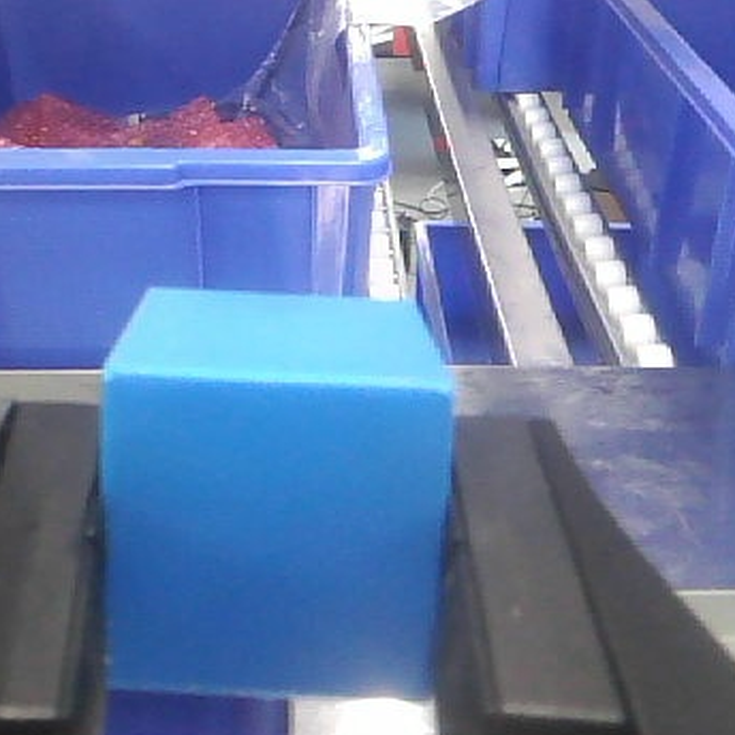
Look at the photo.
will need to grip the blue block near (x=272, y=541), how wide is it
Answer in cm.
3.4 centimetres
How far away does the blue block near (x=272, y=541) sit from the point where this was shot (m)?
0.104 metres
